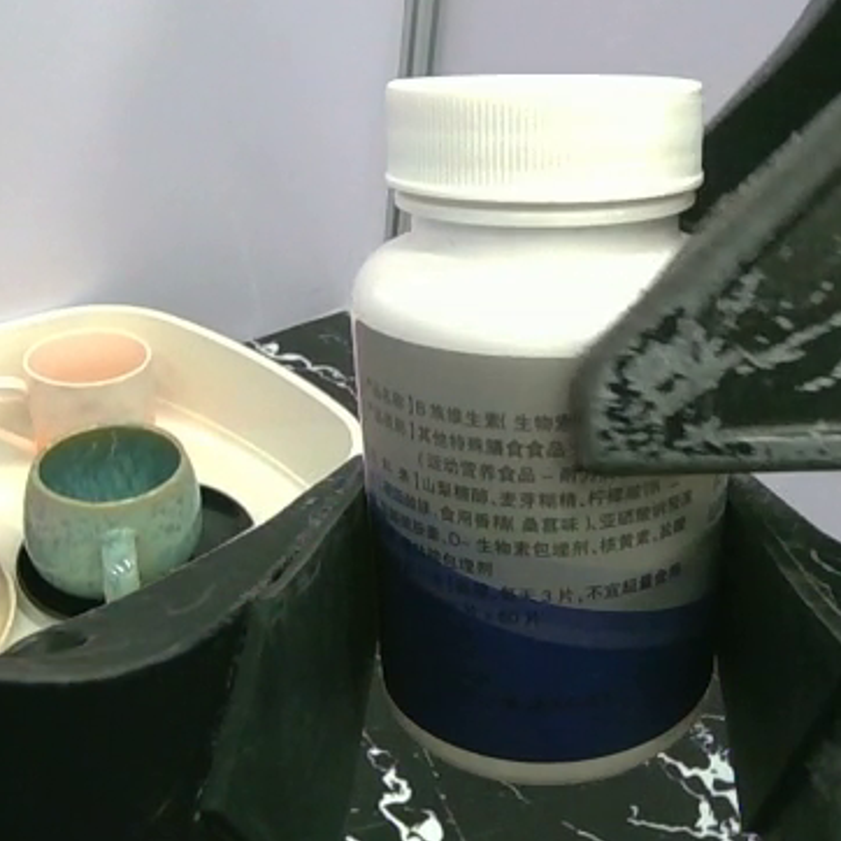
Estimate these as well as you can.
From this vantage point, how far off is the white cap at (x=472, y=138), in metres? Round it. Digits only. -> 0.10
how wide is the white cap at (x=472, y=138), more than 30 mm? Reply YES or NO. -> NO
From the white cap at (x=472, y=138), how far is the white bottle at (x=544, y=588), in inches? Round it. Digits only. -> 2
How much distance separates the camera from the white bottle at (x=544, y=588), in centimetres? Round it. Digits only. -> 11
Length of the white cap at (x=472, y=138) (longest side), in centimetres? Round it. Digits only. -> 4
